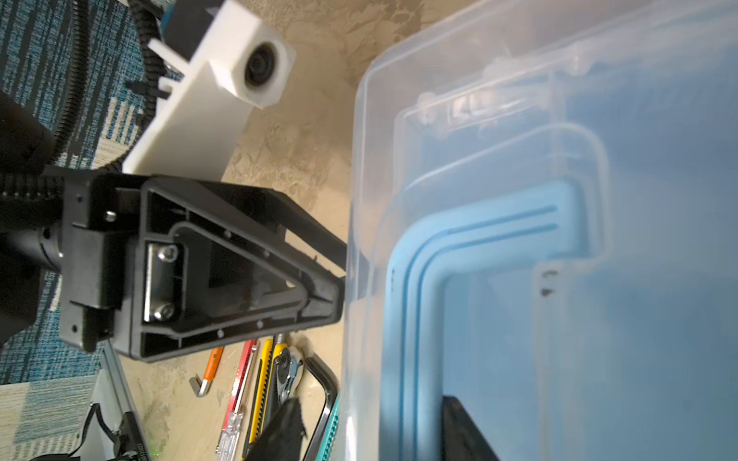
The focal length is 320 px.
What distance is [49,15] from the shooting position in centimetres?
49.9

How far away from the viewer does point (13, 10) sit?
1.555 feet

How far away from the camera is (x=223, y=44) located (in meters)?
0.135

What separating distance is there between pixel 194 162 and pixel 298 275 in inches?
3.30

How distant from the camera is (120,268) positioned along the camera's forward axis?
0.121 m

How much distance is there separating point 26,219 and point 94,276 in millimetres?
70

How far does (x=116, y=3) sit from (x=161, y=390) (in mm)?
591

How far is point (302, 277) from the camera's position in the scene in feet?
0.395

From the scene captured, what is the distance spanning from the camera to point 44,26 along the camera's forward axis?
1.635 feet

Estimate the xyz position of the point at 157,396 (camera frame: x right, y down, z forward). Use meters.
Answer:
(-0.321, 0.236, 0.491)

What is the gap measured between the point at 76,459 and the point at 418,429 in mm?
594

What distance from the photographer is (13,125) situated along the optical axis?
0.144m

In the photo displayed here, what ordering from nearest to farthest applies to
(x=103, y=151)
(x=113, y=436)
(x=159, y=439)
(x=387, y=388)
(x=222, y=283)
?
(x=387, y=388) < (x=222, y=283) < (x=159, y=439) < (x=113, y=436) < (x=103, y=151)

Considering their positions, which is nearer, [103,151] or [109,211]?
[109,211]

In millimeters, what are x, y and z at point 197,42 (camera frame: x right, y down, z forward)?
(-71, -73, 137)

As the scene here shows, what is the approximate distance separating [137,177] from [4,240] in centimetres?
10.6

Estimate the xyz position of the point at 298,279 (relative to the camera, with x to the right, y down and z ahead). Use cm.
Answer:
(-2.6, 1.7, 11.9)

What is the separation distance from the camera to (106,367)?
0.653 meters

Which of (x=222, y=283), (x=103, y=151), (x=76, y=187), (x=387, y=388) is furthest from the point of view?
(x=103, y=151)

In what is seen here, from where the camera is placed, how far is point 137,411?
0.527 metres

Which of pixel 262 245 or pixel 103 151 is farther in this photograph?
pixel 103 151

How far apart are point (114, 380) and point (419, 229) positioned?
0.770 metres

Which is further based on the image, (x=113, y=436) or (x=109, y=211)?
(x=113, y=436)
